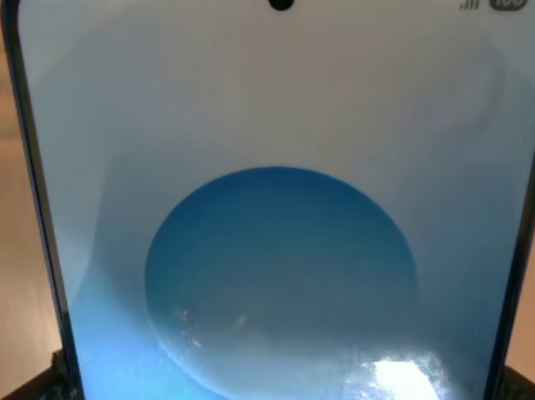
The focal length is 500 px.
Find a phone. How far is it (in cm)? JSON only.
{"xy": [288, 106], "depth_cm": 7.0}
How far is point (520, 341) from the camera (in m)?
0.213
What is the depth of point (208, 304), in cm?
8.2
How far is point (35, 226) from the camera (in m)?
0.169
